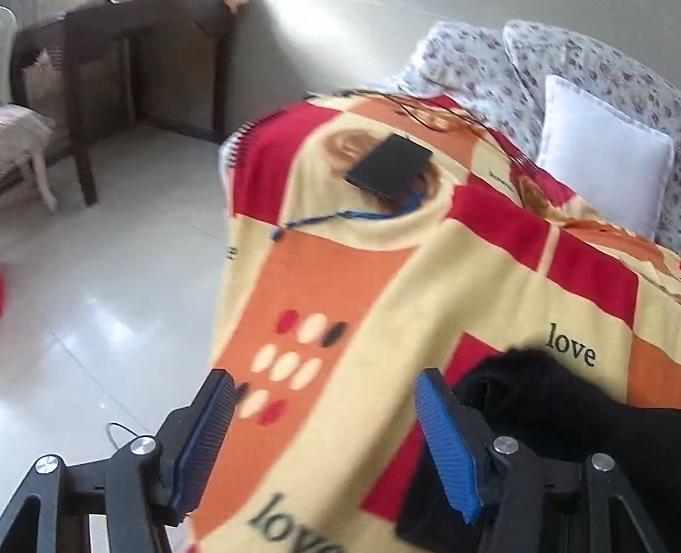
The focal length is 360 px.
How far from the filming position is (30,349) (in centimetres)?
67.1

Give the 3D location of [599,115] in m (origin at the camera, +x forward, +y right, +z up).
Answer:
(0.631, 0.637, 0.395)

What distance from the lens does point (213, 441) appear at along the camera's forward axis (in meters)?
0.09

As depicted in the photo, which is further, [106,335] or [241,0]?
[241,0]

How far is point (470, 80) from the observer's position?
0.81 meters

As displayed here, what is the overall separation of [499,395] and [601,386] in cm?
14.3

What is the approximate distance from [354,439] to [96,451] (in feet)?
2.28

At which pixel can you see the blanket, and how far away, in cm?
(366, 275), 40.0 cm

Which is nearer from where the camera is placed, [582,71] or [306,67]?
[582,71]

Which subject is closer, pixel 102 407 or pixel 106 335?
pixel 102 407

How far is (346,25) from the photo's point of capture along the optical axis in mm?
1155

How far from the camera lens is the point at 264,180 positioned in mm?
498

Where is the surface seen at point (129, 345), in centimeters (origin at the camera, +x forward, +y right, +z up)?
(77.8, -53.5, -17.3)

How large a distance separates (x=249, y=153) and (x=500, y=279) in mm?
404

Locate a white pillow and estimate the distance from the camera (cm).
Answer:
(605, 168), 62.3 cm

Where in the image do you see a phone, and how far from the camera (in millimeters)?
[389,172], 457 millimeters

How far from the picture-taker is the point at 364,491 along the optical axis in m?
0.17

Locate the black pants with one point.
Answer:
(602, 442)

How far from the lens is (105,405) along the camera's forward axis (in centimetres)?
64.1

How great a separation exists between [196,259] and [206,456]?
1.06m

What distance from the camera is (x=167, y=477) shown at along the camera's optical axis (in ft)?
0.21
